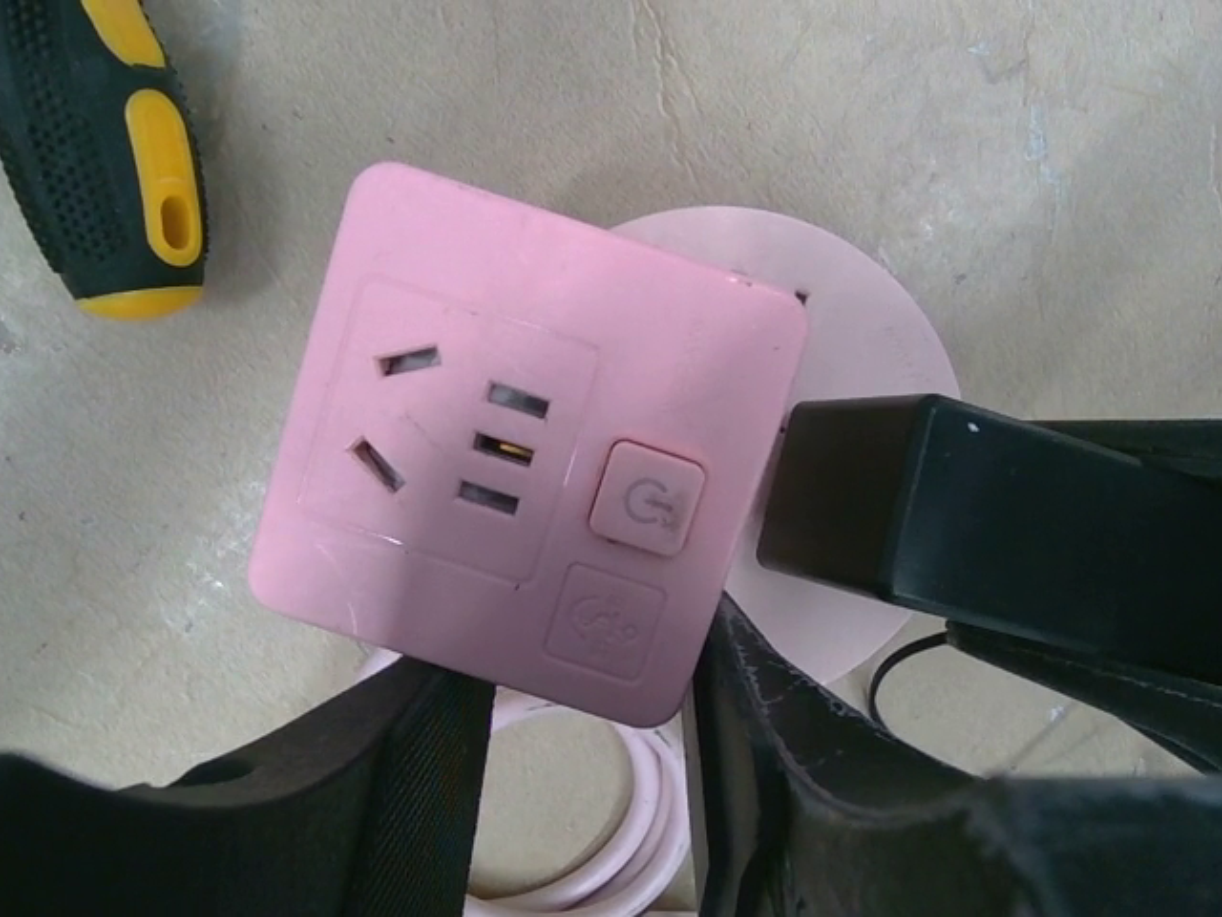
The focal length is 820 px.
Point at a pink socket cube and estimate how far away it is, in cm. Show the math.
Location: (548, 371)
Endpoints: (300, 376), (743, 519)
Size in the image = sqrt((743 - 300)^2 + (519 - 376)^2) = 466 px
True size: about 5.7 cm
Distance from the camera = focal length * true size / size in the image = 820 * 5.7 / 466 = 10.0 cm
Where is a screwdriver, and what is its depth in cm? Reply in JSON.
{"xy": [75, 75], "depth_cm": 12.9}
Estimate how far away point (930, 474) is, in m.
0.11
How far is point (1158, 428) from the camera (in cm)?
12.6
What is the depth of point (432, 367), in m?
0.10
